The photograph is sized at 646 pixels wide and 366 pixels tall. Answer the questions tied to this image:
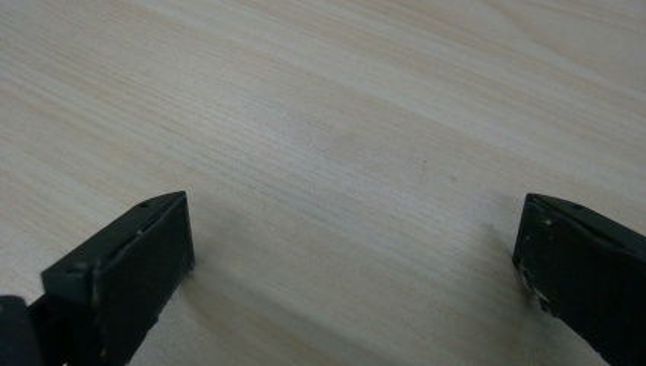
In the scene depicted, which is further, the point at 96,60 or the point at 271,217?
the point at 96,60

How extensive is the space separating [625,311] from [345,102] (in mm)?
90

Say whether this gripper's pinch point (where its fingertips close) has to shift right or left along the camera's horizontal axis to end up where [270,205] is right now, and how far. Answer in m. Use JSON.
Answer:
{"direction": "left", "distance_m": 0.025}

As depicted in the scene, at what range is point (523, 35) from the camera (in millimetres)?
129

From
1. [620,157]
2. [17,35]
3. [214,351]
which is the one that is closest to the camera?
[214,351]

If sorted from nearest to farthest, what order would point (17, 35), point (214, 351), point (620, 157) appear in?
1. point (214, 351)
2. point (620, 157)
3. point (17, 35)

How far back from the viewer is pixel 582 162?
10.7cm

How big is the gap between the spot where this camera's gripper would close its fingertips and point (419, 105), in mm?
42

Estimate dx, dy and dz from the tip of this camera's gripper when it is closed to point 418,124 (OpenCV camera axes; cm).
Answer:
(2.4, -2.6, 0.1)

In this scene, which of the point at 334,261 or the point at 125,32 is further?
the point at 125,32

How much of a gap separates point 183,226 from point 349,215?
47mm

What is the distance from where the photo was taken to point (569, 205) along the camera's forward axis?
7.3cm

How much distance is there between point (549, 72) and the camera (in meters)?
0.121

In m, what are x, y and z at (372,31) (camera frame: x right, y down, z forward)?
(0.020, -0.060, 0.130)

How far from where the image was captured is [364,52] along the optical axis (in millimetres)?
126

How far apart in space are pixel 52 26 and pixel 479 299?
0.608 feet

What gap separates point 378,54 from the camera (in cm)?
12.6

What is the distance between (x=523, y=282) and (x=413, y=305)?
0.032 metres

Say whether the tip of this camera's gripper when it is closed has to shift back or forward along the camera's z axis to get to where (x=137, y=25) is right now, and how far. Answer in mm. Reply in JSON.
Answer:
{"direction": "forward", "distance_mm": 21}

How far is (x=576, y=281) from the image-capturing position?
0.066m

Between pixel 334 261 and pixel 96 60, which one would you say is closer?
pixel 334 261

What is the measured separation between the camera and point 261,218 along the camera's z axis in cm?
10.1

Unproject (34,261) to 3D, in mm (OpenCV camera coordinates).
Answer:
(-84, 23, 96)

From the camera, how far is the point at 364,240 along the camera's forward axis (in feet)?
0.321

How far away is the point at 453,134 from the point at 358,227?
0.046 metres

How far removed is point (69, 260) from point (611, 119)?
6.17 inches

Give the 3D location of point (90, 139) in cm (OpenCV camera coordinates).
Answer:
(-7.9, -1.5, 11.2)
